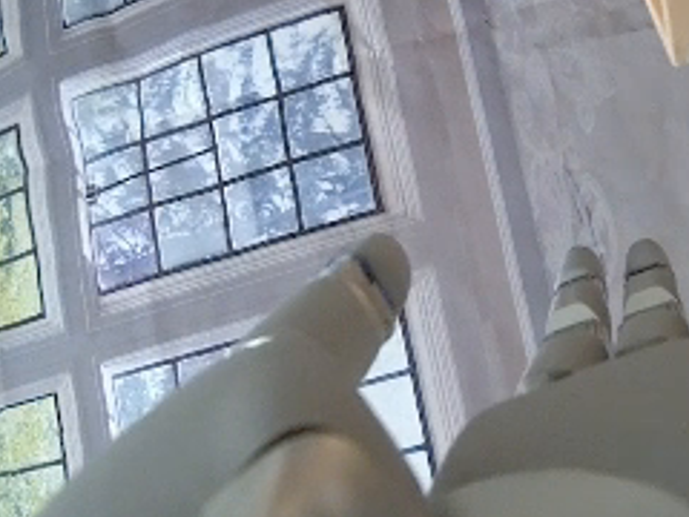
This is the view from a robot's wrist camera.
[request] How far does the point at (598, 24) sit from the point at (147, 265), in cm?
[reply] 43 cm
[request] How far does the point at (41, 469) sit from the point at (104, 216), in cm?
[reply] 21 cm
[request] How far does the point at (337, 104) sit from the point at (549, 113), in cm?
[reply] 18 cm
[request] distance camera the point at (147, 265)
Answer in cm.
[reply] 64 cm
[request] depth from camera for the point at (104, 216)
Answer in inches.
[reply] 26 in
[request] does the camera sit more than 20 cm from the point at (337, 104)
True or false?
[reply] true
